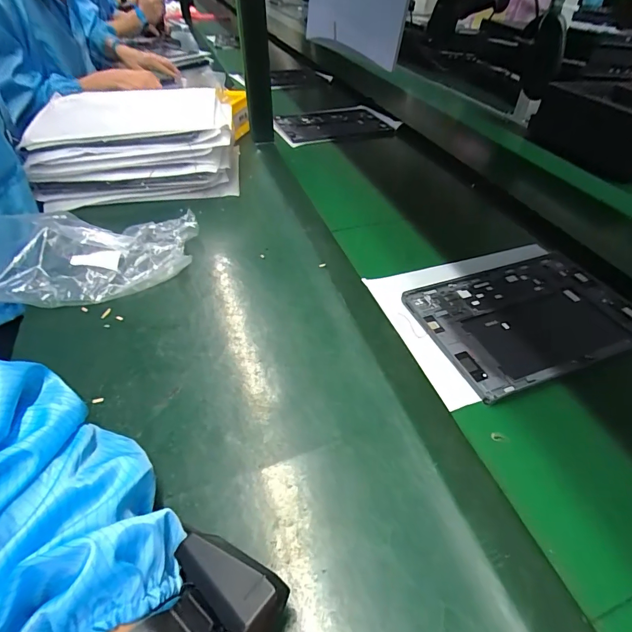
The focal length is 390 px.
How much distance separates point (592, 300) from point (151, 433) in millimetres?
516

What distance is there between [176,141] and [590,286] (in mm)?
625

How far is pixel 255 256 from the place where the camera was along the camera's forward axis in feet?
1.767

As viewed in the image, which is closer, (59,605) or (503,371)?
(59,605)

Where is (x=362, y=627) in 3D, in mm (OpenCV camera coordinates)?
(30, 193, 236)

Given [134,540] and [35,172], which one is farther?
[35,172]

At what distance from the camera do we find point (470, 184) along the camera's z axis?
0.726 metres

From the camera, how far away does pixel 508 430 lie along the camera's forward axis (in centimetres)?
33.9

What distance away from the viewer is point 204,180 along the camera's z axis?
63.0cm

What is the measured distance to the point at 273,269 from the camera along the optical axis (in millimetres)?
512

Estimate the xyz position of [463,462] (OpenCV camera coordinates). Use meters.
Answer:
(0.120, 0.119, 0.307)

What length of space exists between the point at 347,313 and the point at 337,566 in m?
0.248

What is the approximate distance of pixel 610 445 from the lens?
33.4 centimetres

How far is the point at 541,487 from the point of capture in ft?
1.000

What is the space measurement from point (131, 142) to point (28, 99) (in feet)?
1.727

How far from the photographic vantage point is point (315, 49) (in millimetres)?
1723

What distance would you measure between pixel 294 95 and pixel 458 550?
50.37 inches

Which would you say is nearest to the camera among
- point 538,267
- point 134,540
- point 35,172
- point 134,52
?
point 134,540

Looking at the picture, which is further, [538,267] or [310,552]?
[538,267]

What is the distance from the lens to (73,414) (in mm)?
285

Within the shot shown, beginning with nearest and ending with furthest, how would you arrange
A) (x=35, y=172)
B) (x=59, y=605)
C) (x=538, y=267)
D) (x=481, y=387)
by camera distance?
(x=59, y=605) → (x=481, y=387) → (x=538, y=267) → (x=35, y=172)

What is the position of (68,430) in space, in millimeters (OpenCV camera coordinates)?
(-169, 79, 273)

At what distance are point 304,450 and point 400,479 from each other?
81 millimetres
